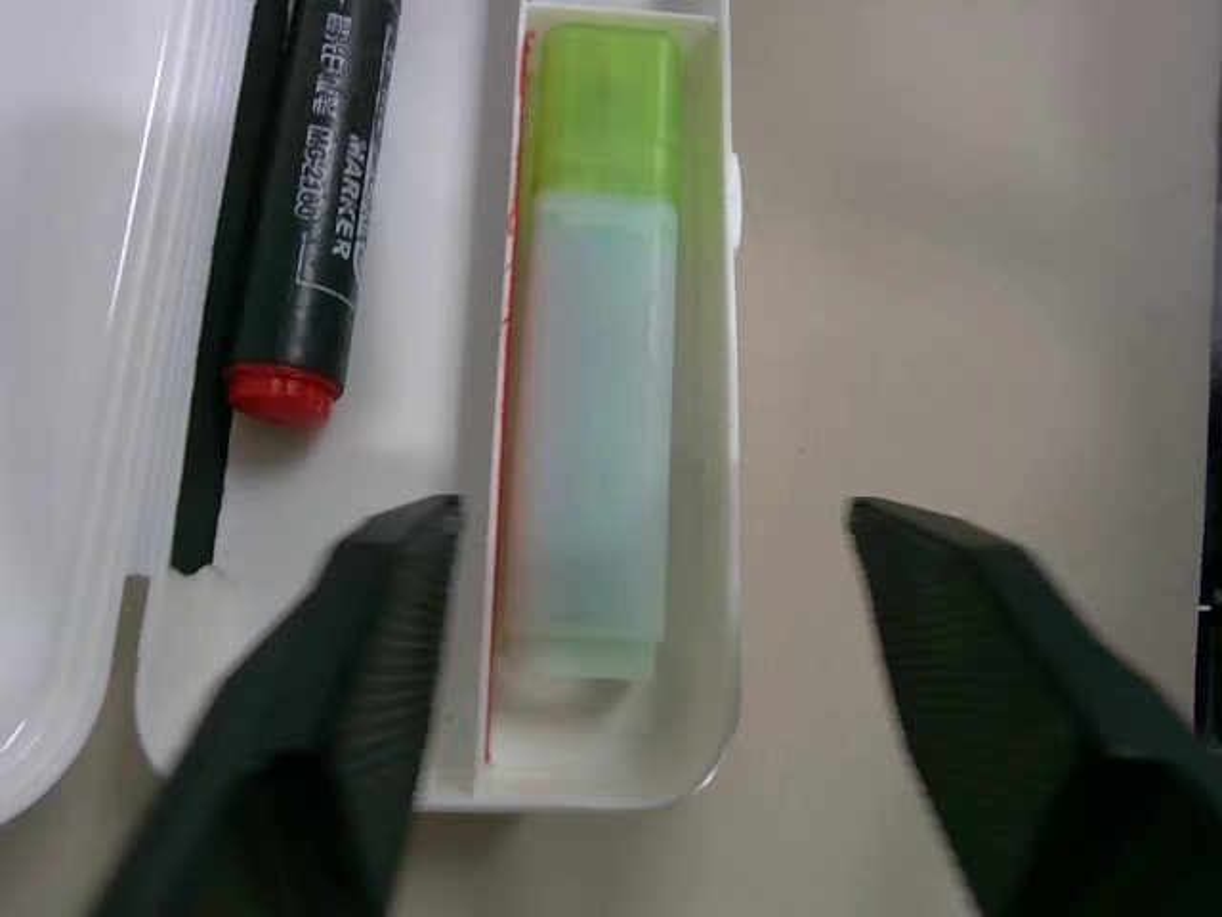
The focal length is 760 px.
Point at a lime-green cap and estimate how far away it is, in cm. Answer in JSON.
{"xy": [613, 81], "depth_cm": 12.6}
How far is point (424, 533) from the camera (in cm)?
9.0
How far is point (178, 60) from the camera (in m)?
0.115
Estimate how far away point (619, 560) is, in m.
0.110
